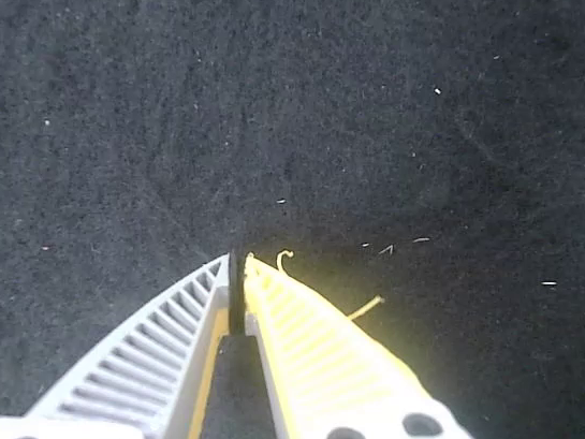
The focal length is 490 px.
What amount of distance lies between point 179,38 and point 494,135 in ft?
0.292

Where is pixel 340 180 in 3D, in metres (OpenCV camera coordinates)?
(0.013, -0.010, 0.131)

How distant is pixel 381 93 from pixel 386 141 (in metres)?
0.013

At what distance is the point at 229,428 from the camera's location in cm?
12.8

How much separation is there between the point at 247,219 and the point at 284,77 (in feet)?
0.130

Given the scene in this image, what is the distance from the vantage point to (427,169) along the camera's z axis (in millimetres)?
131

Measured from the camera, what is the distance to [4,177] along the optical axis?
0.131 meters

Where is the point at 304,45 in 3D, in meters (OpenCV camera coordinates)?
(0.003, -0.047, 0.132)

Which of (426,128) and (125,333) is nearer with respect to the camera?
(125,333)

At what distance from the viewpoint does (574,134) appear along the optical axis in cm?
13.1

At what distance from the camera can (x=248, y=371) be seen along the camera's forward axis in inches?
5.03

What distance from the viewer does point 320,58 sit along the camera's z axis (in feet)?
0.432

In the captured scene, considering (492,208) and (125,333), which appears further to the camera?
(492,208)

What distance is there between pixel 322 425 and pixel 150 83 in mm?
98

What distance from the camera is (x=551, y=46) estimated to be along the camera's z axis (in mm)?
133

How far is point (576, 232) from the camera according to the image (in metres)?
0.130

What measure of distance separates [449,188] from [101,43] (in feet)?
0.335

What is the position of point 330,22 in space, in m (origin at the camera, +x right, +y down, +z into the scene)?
(0.010, -0.054, 0.133)

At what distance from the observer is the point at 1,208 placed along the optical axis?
0.431ft

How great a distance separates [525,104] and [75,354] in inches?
5.39
